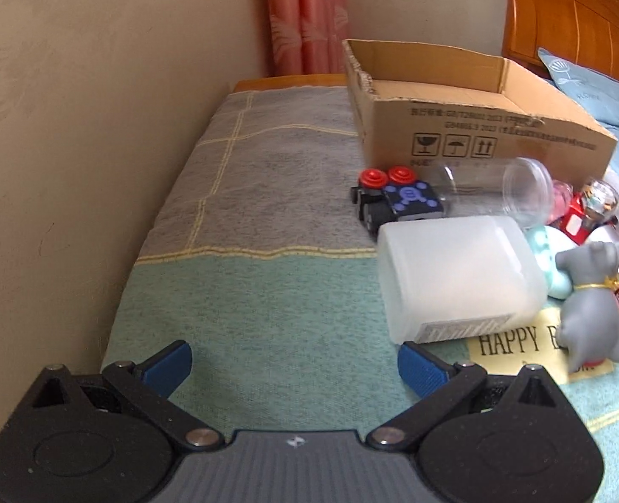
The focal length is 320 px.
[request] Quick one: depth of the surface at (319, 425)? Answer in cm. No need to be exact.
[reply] 13 centimetres.
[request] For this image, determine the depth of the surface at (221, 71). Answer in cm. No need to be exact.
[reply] 40 centimetres.
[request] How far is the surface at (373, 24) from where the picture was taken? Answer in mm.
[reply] 1068 millimetres.
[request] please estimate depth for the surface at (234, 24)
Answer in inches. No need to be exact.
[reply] 17 inches.
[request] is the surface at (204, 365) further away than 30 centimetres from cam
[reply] No.
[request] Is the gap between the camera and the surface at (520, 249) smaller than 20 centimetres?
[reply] Yes.
